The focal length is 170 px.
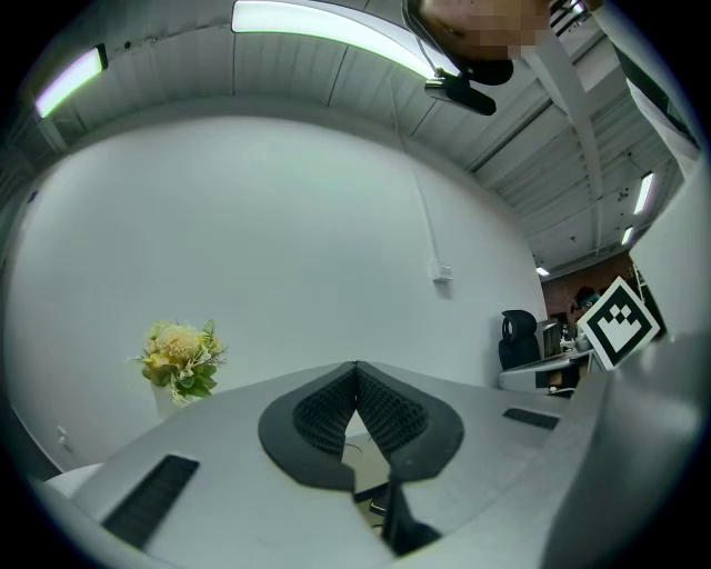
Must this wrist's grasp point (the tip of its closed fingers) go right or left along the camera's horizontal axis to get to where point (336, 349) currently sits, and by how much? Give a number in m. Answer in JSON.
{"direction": "left", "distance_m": 0.062}

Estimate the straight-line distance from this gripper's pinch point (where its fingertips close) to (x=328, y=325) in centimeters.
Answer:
38.9

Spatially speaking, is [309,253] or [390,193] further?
[390,193]

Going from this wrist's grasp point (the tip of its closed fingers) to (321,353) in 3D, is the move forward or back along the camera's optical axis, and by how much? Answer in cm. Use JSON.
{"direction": "forward", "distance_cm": 34.3}

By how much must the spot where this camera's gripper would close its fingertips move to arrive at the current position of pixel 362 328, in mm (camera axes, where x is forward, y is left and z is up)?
(406, -18, -91)

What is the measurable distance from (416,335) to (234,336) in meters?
0.58

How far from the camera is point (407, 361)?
1.756 ft

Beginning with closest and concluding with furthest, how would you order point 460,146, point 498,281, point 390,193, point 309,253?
point 309,253
point 390,193
point 498,281
point 460,146

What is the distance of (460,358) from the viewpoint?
2.053 feet

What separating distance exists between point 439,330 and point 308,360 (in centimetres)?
50.8

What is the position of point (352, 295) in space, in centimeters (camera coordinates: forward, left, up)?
(53.5, 0.6, -4.0)

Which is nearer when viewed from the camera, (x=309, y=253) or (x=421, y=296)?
(x=309, y=253)

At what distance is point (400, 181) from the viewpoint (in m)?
0.81

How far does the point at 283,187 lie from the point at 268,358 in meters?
0.59

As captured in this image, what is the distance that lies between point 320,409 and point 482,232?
54.59 inches

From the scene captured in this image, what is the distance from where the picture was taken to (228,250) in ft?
1.43

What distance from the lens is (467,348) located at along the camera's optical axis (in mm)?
655

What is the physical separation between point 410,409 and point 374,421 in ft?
0.11

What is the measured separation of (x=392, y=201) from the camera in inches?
28.81

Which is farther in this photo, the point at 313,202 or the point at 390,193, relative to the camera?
the point at 390,193

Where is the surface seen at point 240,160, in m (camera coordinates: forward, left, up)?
(0.524, 0.474, 0.510)

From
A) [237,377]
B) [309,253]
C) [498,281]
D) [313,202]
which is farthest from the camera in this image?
[498,281]

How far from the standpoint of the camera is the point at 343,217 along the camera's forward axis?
1.996ft

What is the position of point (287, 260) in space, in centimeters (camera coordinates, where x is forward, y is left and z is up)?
(49.2, 20.7, 6.8)

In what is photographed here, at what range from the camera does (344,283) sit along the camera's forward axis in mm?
537

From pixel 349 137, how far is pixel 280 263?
2.864 feet

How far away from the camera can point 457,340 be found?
2.110 feet
